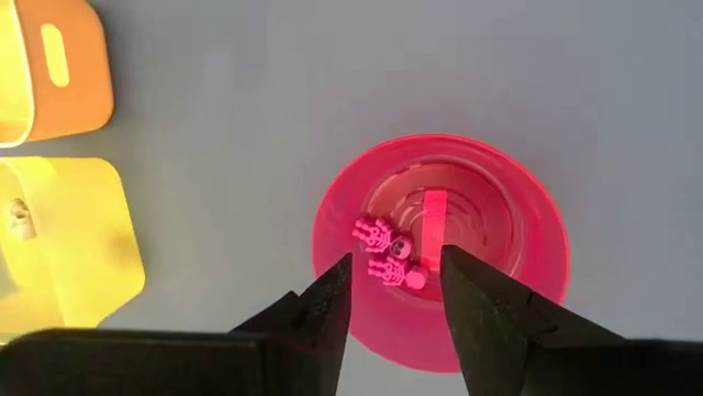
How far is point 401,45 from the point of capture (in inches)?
7.51

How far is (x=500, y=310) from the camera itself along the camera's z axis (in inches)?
2.64

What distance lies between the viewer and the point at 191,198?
0.255 meters

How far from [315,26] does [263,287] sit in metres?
0.175

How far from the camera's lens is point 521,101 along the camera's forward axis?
0.593ft

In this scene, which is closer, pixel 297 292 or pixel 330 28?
pixel 330 28

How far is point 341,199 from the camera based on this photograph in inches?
7.31

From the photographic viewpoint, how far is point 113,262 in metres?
0.257

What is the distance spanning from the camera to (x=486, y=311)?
7.3 cm

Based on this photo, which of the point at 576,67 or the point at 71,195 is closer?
the point at 576,67

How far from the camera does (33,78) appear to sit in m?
0.192

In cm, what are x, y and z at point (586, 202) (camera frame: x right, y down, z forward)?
(12.0, 0.1, 18.3)

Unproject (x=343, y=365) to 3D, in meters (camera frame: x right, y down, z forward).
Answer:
(-0.008, 0.116, 0.252)

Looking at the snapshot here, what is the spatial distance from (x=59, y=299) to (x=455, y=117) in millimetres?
260

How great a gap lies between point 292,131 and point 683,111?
0.199 m

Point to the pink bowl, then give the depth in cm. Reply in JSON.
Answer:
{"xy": [527, 220], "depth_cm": 18.0}

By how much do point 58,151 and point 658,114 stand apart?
1.303 ft

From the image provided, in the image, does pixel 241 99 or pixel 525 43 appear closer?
pixel 525 43
